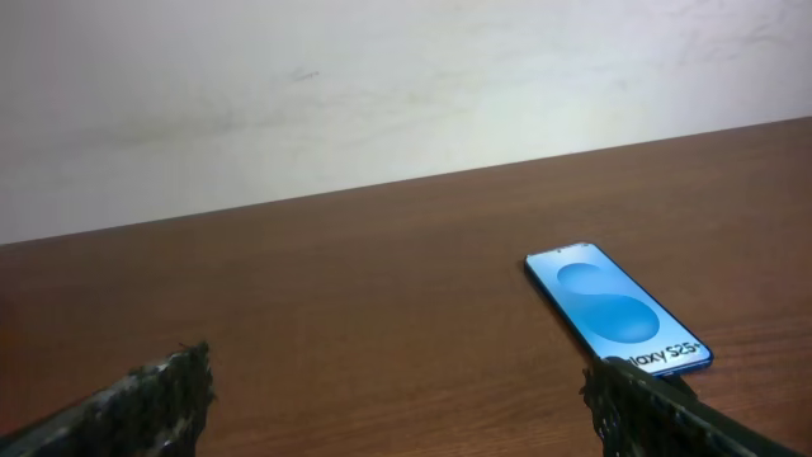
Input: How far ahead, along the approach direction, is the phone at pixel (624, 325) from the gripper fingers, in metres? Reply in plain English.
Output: The approach depth from the fingertips to the phone at pixel (624, 325) is about 0.181 metres.
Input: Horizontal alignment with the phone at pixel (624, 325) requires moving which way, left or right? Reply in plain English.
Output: The phone at pixel (624, 325) lies to the gripper's right.
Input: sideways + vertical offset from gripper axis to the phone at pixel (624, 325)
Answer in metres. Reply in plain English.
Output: The sideways and vertical offset from the gripper's axis to the phone at pixel (624, 325) is 0.169 metres right and 0.134 metres down.
